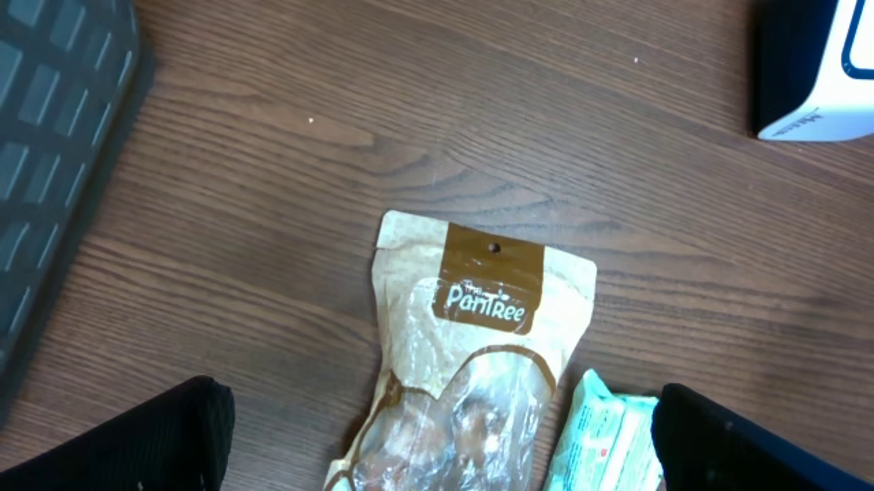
left or right the Pantree snack bag located at <486, 295>: right
left or right the teal packet: right
the Pantree snack bag located at <486, 295> depth value (cm): 28.3
